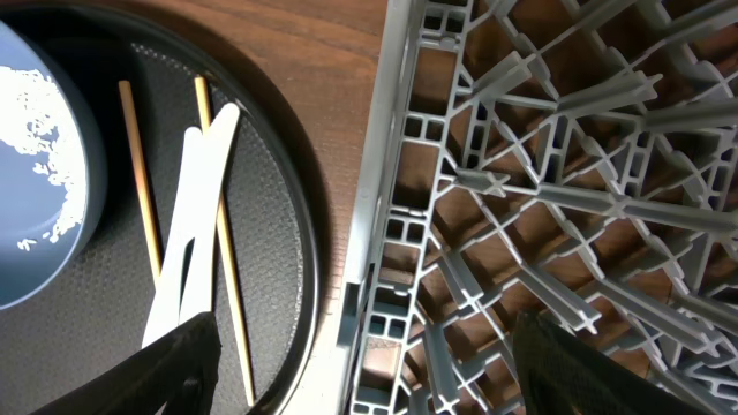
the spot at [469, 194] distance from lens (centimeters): 25.3
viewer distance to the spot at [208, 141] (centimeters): 25.7
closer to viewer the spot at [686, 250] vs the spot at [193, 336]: spot at [193, 336]
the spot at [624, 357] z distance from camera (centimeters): 25.4
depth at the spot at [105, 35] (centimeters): 25.5
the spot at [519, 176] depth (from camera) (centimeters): 24.5
